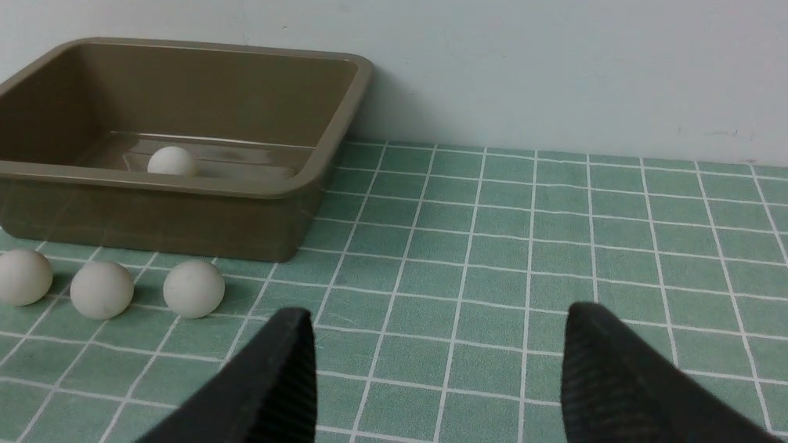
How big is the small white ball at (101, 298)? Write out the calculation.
True size ≈ 4.2 cm
Opposite edges: (101, 262), (101, 319)
Size in the image = 319 - 262 = 57 px
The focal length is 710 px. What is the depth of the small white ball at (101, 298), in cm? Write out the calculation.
Depth = focal length * true size / size in the image = 710 * 4.2 / 57 = 52.3 cm
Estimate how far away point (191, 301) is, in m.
0.507
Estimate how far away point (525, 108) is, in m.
0.672
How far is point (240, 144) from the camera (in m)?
0.713
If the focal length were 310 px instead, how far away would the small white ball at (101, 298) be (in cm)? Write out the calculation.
Depth = focal length * true size / size in the image = 310 * 4.2 / 57 = 22.8 cm
